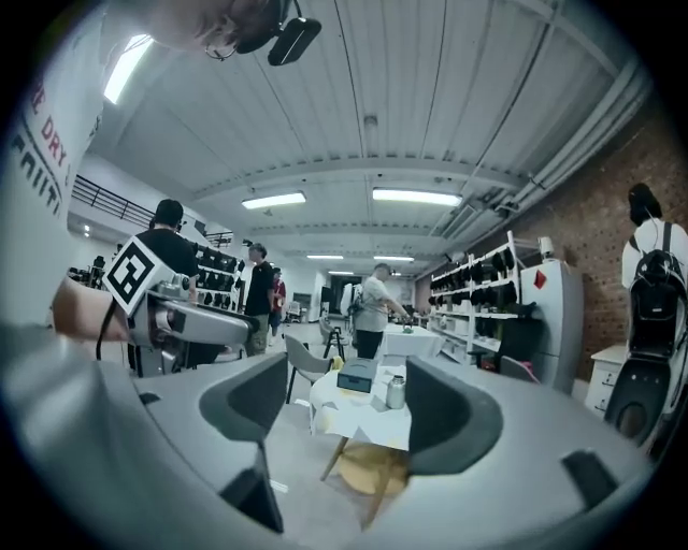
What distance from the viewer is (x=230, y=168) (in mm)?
1906

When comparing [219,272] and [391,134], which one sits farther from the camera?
[219,272]

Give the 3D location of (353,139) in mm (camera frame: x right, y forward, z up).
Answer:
(69, 1549, 1613)

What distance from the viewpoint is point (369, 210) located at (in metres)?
3.06

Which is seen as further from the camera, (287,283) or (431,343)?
(287,283)

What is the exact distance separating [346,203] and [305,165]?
1145 mm

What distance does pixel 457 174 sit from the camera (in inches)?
63.09

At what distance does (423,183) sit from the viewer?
210.3 cm

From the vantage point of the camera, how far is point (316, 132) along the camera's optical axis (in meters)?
1.47

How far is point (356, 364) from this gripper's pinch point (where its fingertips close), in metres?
0.76

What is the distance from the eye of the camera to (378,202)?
2.79 m

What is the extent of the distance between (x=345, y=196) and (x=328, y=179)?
0.48 metres

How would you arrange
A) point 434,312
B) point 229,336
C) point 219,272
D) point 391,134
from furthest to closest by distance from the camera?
point 434,312
point 219,272
point 391,134
point 229,336

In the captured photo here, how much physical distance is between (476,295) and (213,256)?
474.2 centimetres

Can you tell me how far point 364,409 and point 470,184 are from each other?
294.1 centimetres

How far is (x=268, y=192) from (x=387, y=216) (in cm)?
241.1

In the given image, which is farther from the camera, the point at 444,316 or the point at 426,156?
the point at 444,316

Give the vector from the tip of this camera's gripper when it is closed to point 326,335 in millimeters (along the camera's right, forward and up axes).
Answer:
(-315, 2284, -852)

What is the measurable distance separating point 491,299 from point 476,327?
0.59 m

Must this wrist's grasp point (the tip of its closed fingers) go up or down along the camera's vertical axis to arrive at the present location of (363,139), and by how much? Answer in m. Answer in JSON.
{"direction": "up", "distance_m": 1.639}

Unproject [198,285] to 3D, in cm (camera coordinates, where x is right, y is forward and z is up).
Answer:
(-276.1, 237.1, -15.3)

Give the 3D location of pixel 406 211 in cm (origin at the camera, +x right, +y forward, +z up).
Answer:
(117.2, 294.2, 129.8)

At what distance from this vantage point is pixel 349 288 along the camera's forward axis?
2100mm

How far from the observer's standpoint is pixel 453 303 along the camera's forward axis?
9.577ft

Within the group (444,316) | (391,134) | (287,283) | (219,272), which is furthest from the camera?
(287,283)

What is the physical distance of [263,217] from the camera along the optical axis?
11.637ft

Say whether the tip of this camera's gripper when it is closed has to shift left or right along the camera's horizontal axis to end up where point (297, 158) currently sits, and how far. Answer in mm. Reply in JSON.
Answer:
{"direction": "left", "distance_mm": 674}
